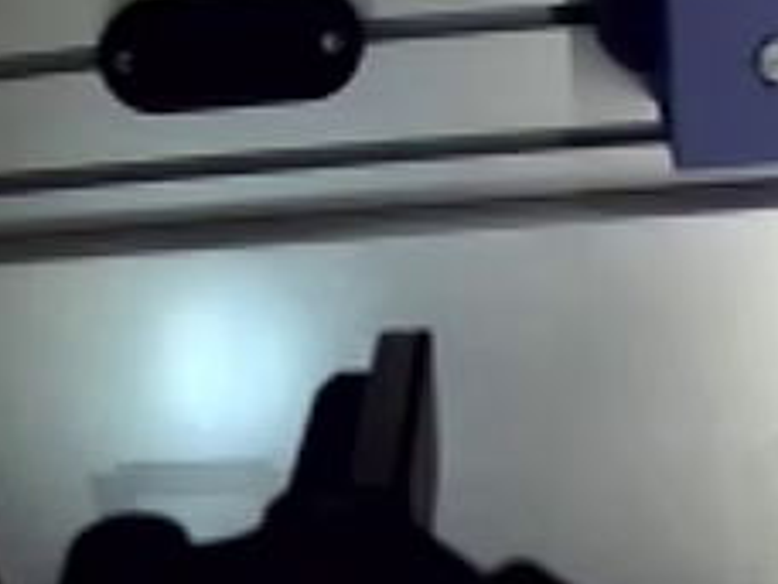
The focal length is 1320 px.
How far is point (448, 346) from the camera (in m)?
0.54
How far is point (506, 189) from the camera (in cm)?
52.4
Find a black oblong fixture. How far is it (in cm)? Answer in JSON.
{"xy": [243, 46], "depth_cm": 48.2}
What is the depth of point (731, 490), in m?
0.57
